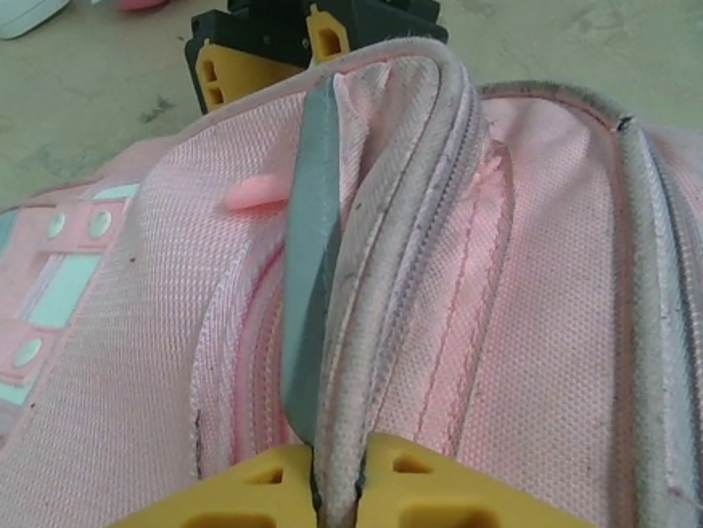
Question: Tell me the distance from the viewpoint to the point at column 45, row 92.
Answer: 51 centimeters

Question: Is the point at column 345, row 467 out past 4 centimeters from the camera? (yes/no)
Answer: yes

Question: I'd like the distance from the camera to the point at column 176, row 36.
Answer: 54 centimeters

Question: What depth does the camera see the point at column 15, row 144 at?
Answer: 47 centimeters

